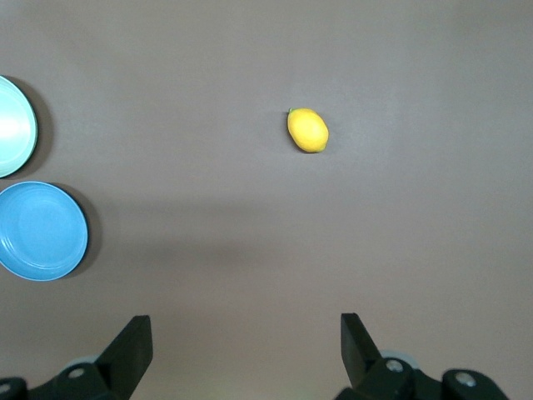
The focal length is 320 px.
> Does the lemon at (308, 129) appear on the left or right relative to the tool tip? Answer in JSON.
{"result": "right"}
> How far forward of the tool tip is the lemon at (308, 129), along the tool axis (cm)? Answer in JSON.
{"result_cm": 40.8}
